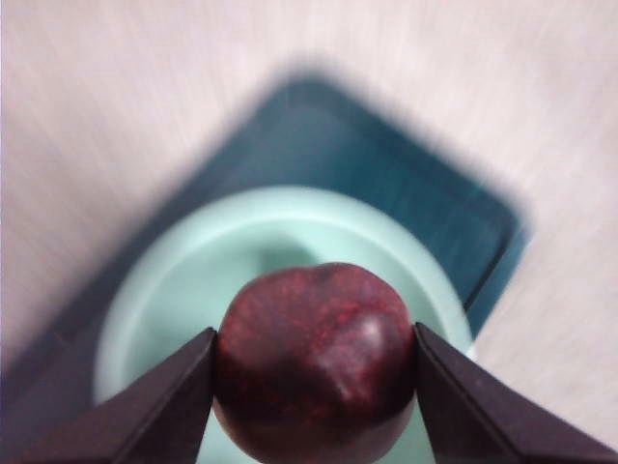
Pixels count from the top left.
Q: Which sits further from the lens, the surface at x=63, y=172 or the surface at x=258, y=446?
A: surface at x=63, y=172
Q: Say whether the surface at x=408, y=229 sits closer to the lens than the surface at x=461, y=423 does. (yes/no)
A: no
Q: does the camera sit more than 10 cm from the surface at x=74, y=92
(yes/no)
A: yes
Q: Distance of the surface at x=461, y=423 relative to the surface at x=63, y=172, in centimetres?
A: 21.7
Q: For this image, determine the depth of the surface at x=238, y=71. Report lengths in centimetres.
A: 25.1
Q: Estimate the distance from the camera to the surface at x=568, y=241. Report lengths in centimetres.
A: 23.1
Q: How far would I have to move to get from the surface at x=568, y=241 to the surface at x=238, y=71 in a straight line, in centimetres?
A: 20.2
